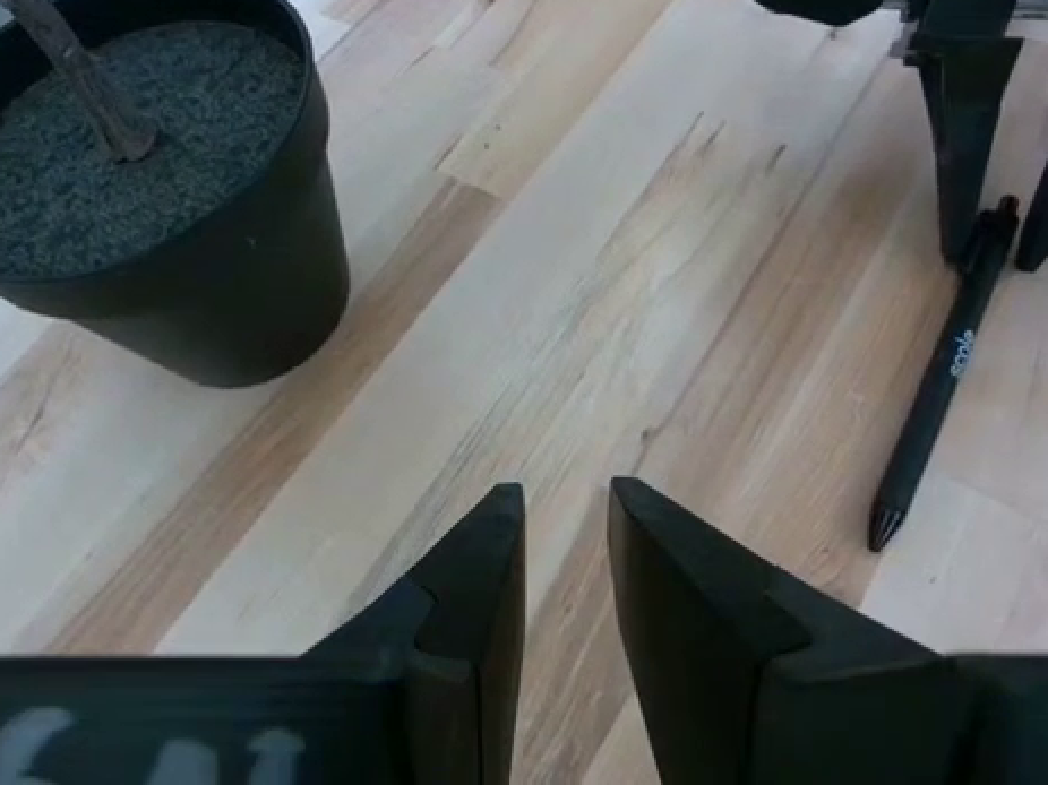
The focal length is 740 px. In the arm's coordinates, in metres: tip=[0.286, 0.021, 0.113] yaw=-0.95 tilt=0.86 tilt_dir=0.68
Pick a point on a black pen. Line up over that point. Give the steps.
Black pen: pixel (997, 222)
Where the gripper would land: (562, 655)
Error right in the image ≈ 0.162 m
Error up in the image ≈ 0.140 m
Image right, in the arm's axes = (cos(yaw), sin(yaw)) = (cos(-0.95), sin(-0.95)) = (0.582, -0.813)
Image up, in the arm's axes = (-sin(yaw), cos(yaw)) = (0.813, 0.582)
Move = error right × image right + error up × image up = 0.162 × (0.582, -0.813) + 0.140 × (0.813, 0.582) = (0.208, -0.050) m
Target = tip + move = (0.286, 0.021) + (0.208, -0.050) = (0.494, -0.029) m
Distance to move = √(0.208² + (-0.050)²) = 0.214 m
Lined up before moving (within 0.02 m)? 0.214 ≥ 0.02, so no
